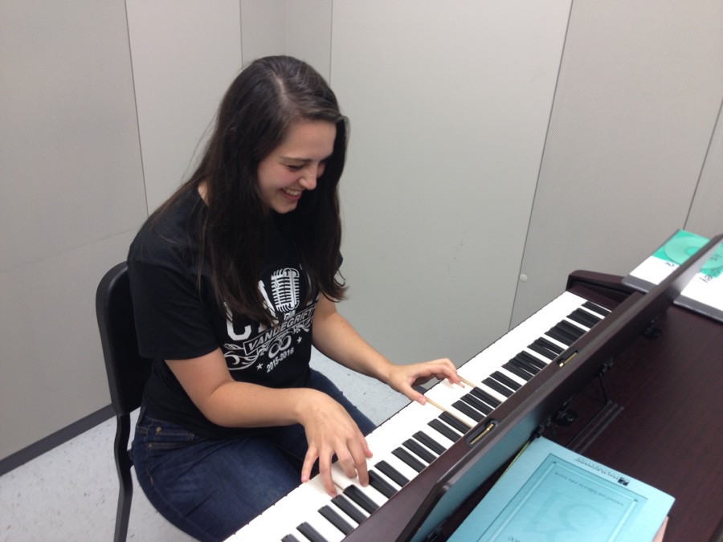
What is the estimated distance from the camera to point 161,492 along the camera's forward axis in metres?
1.14

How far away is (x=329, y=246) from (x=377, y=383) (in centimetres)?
114

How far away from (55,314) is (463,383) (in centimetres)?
125

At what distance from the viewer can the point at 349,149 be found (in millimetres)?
2119

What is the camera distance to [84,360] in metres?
1.93

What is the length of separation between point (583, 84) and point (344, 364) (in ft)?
2.99

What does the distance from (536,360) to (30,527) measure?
143 cm

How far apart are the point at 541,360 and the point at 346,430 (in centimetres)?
49

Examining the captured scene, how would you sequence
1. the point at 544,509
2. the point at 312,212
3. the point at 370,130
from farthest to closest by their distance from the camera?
the point at 370,130 > the point at 312,212 > the point at 544,509

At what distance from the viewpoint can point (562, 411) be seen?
101cm

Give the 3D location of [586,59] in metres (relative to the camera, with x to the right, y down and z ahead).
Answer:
(0.55, -0.52, 1.52)

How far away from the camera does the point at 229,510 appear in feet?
3.55

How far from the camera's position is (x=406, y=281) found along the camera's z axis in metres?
2.15

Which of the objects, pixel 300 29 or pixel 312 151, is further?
pixel 300 29

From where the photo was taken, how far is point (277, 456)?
47.5 inches

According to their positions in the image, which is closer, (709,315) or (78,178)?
(709,315)

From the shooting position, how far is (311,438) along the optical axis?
97 centimetres

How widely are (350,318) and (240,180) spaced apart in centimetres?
140

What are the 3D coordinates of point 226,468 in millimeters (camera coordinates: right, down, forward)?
(-247, 361, 1135)

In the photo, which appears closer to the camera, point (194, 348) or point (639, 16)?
point (194, 348)

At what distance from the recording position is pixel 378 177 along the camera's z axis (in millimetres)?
2072

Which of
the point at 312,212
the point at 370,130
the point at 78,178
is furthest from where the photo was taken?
the point at 370,130

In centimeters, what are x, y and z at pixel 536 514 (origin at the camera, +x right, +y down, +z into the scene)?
(23, 32, 82)
